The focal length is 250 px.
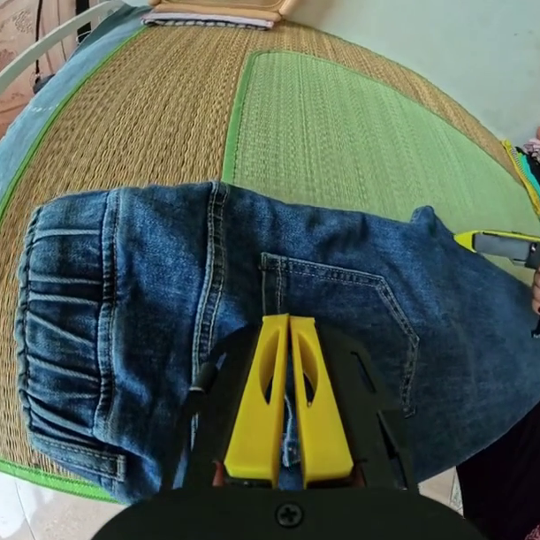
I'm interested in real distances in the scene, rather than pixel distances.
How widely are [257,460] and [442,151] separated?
0.634 metres

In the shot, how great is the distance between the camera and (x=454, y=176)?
0.430m

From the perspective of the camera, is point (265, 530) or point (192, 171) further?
point (192, 171)

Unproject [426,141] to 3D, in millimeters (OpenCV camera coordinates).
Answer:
(313, -288, 435)

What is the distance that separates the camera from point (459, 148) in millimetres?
493

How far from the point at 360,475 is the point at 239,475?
0.112 ft

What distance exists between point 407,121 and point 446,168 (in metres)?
0.126

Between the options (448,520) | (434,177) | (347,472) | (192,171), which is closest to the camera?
(448,520)

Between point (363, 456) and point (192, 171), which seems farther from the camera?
point (192, 171)

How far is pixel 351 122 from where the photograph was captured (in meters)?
0.369

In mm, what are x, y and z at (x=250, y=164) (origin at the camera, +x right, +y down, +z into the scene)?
(-23, -120, 277)

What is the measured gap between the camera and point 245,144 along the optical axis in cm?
28.7

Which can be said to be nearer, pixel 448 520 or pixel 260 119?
pixel 448 520

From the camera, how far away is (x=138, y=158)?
0.856 ft

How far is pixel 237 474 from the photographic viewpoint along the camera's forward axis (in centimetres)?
5.2

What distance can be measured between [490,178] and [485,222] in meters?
0.237

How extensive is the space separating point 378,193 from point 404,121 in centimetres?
27.0

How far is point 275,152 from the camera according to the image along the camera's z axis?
11.57 inches

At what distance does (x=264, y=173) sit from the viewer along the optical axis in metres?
0.277

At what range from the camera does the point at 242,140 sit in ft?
0.948

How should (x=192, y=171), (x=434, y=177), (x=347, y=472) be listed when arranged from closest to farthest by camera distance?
(x=347, y=472), (x=192, y=171), (x=434, y=177)

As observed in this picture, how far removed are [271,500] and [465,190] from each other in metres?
0.613

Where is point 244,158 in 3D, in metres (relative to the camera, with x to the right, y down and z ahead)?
(-0.030, -0.129, 0.278)
